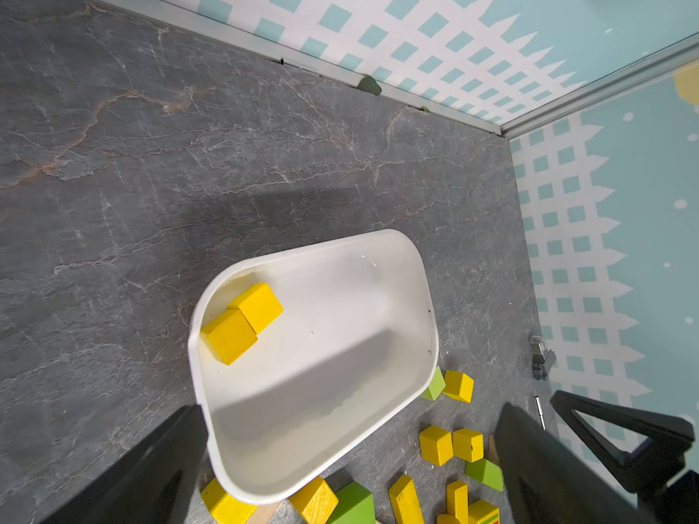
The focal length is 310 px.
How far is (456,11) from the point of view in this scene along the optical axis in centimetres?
36.4

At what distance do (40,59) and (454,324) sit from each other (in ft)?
1.709

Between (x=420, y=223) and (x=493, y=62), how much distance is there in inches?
10.75

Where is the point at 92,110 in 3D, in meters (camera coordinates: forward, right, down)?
(0.225, -0.194, -0.107)

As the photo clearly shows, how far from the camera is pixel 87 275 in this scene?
0.215 metres

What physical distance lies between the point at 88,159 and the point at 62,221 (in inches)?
1.81

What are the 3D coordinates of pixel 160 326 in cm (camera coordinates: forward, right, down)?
(24.0, -14.8, 4.7)

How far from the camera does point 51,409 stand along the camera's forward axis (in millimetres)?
198

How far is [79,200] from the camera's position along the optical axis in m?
0.216

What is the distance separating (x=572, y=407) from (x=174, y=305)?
34.0 cm

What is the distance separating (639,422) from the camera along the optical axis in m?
0.236

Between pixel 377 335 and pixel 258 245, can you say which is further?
pixel 377 335

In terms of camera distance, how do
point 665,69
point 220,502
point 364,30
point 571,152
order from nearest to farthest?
point 220,502
point 364,30
point 665,69
point 571,152

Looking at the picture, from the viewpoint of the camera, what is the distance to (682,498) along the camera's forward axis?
0.225 meters

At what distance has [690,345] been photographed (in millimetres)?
539

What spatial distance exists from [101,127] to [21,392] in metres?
0.176

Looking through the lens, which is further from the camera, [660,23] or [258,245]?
[660,23]

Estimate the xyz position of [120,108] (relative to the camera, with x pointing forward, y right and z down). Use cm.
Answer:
(23.6, -18.1, -11.4)

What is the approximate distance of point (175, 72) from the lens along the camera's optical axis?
26.3 centimetres

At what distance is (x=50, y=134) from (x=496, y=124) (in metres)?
0.769

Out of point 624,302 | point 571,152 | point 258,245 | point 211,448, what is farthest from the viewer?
point 571,152

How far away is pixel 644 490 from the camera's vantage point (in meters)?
0.241

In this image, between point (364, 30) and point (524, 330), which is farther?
point (524, 330)
